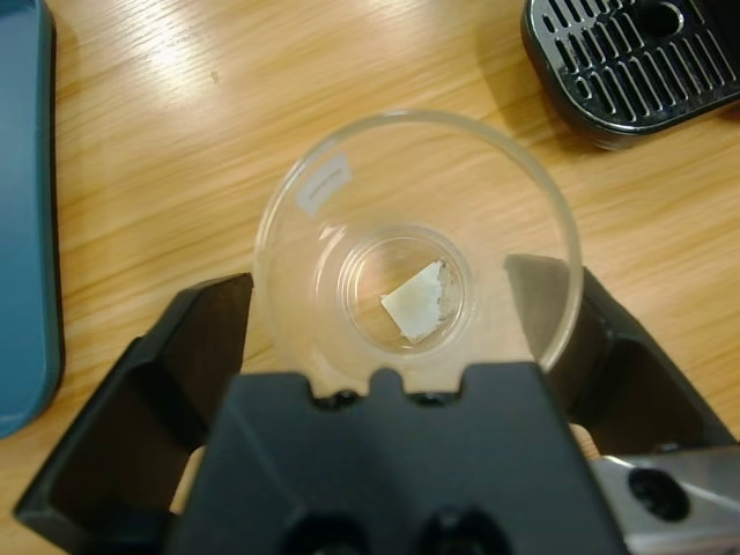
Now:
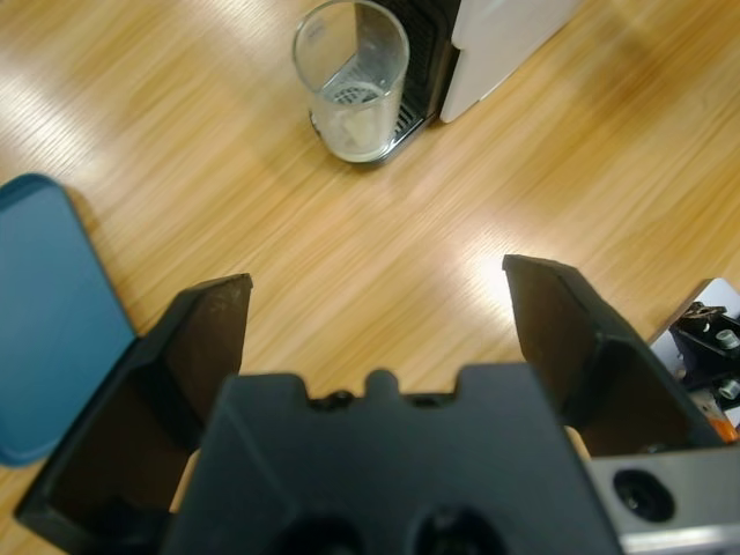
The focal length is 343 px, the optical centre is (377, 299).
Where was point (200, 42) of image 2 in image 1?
out of view
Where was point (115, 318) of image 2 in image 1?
[39, 261]
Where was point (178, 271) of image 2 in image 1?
[171, 216]
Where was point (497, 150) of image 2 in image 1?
out of view
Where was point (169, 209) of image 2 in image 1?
[196, 103]
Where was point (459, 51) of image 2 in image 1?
out of view
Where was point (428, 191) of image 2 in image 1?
[686, 232]
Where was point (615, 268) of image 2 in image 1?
out of view
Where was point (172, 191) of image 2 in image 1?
[214, 73]
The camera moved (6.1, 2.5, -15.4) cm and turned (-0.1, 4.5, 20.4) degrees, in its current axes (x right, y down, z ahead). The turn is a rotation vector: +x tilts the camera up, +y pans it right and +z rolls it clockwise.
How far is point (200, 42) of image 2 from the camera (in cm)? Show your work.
Match in image 1: out of view, so can't triangulate
Estimated depth ≈ 31.9 cm
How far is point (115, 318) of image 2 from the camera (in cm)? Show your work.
Match in image 1: (39, 261)
Lens distortion: small
With the camera's turn undone = (39, 261) rotated by (0.1, -4.5, -20.4) degrees = (-9, 393)
Parallax in x = -9 − 115 = -124 px
Pixels from centre = -9 − 377 = -386 px
Depth = (focal length × move right − pixels from centre × move ahead) ÷ parallax = (343 × 6.1 − (-386) × (-15.4)) ÷ (-124) = (2092.3 − 5944.4) ÷ (-124) = -3852.1 ÷ (-124) = 31.1 cm
